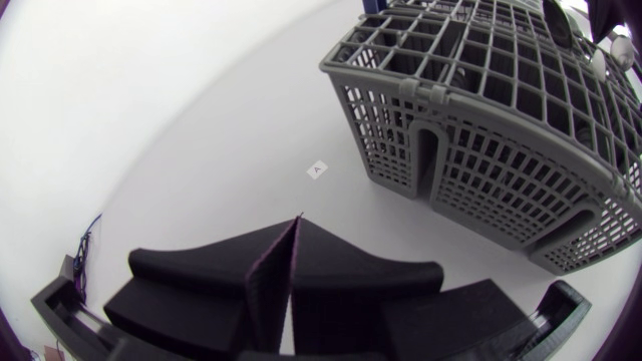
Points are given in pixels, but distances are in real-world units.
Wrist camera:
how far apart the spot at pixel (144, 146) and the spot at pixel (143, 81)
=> 15.7 cm.
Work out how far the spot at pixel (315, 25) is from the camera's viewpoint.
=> 44.5 cm.
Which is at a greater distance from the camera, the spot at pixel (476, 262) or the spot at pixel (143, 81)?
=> The spot at pixel (143, 81).
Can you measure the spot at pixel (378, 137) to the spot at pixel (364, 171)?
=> 6.9 cm.
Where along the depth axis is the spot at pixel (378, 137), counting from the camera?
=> 14.0 cm.
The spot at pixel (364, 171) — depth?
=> 20.4 cm.
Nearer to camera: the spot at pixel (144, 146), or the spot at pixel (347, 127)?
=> The spot at pixel (347, 127).
